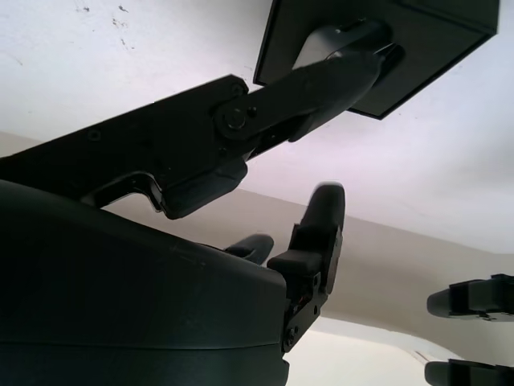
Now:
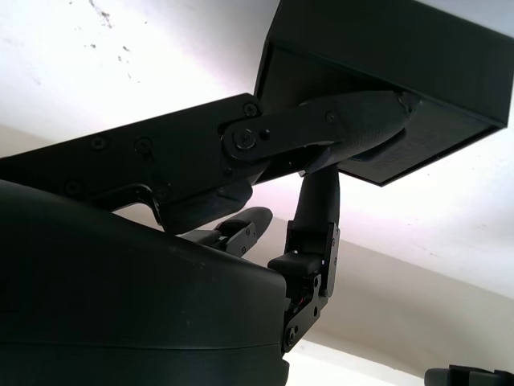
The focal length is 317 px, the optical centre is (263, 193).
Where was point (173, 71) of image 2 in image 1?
[171, 31]
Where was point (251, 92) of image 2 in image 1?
[249, 46]
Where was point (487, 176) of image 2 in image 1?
[469, 111]
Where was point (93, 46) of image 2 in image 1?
[86, 9]
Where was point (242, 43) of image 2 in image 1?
out of view
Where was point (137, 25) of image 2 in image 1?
out of view
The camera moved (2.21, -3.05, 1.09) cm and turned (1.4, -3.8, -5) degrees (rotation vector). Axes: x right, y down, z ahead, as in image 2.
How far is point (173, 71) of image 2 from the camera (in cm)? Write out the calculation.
Match in image 1: (171, 31)
Lens distortion: small
Corrected for the turn = (171, 31) rotated by (-1.4, 3.8, 5) degrees = (208, 37)
Shift in x = 208 − 173 = 35 px
Pixels from centre = 208 − 263 = -55 px
Depth = (focal length × move right − pixels from centre × move ahead) ÷ shift = (317 × 2.21 − (-55) × 1.09) ÷ 35 = (700.57 − (-59.95)) ÷ 35 = 760.52 ÷ 35 = 21.7 cm
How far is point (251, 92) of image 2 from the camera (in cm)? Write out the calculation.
Match in image 1: (249, 46)
Lens distortion: small
Corrected for the turn = (249, 46) rotated by (-1.4, 3.8, 5) degrees = (282, 55)
Shift in y = 55 − 92 = -37 px
Pixels from centre = 55 − 193 = -138 px
Depth = (focal length × move down − pixels from centre × move ahead) ÷ shift = (317 × (-3.05) − (-138) × 1.09) ÷ (-37) = (-966.85 − (-150.42)) ÷ (-37) = -816.43 ÷ (-37) = 22.1 cm
